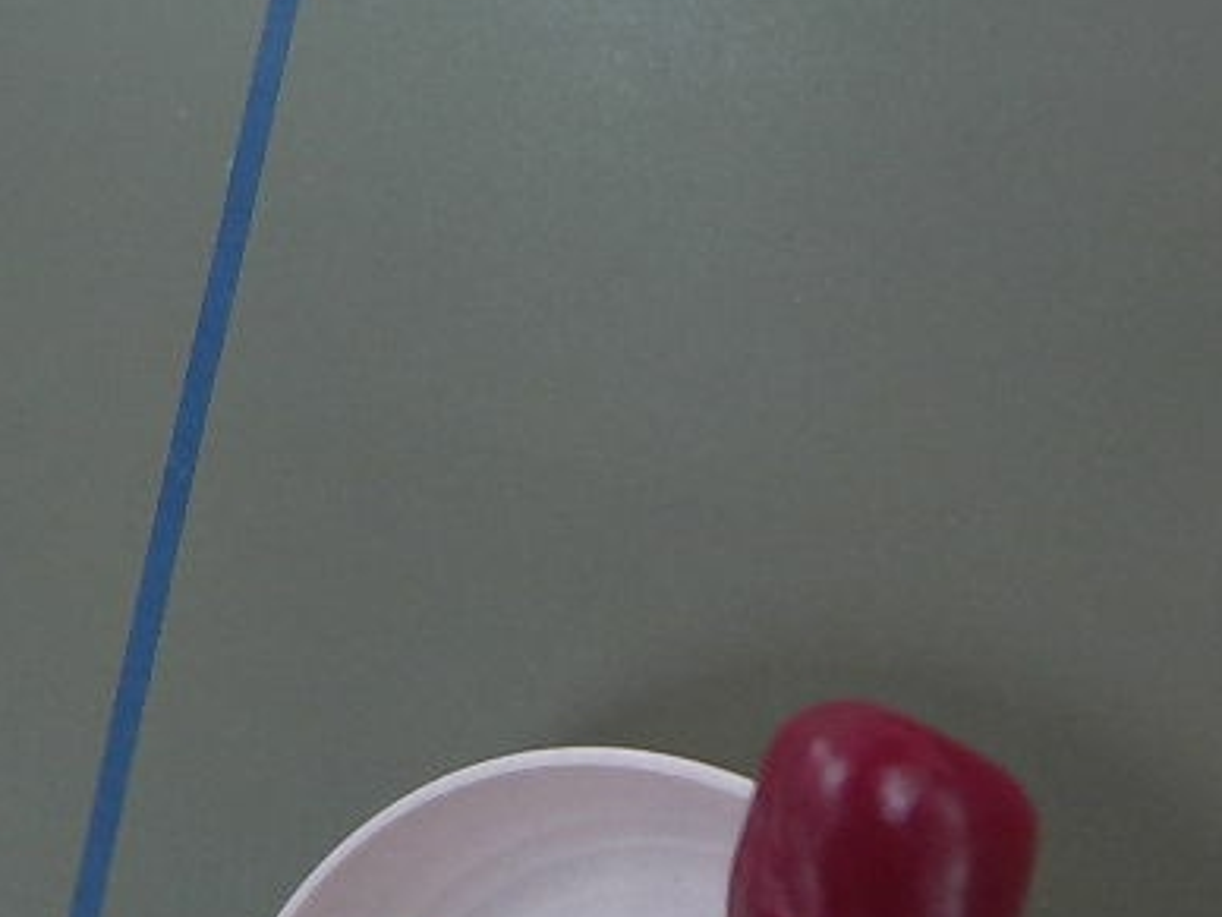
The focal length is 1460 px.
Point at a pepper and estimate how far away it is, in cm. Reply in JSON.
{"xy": [886, 855], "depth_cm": 15.3}
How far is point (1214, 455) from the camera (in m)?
0.235
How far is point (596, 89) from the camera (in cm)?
30.8
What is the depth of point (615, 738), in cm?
28.1
